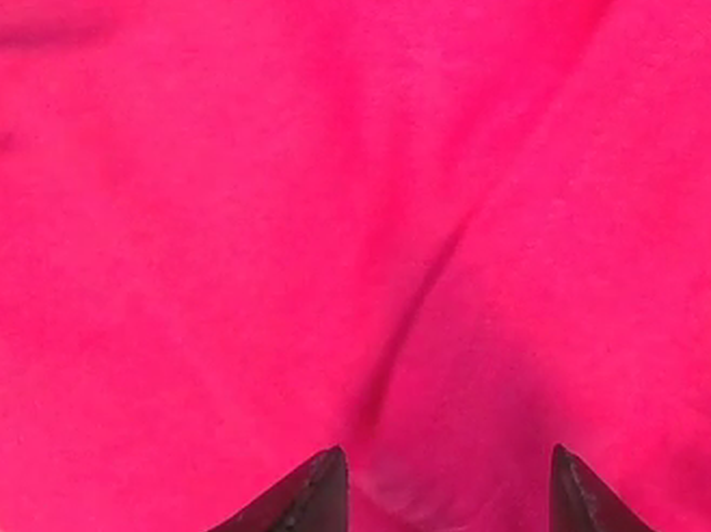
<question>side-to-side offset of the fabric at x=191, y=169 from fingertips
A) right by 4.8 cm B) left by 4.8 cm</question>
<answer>B</answer>
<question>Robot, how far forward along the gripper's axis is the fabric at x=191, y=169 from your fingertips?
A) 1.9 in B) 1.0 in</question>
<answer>A</answer>
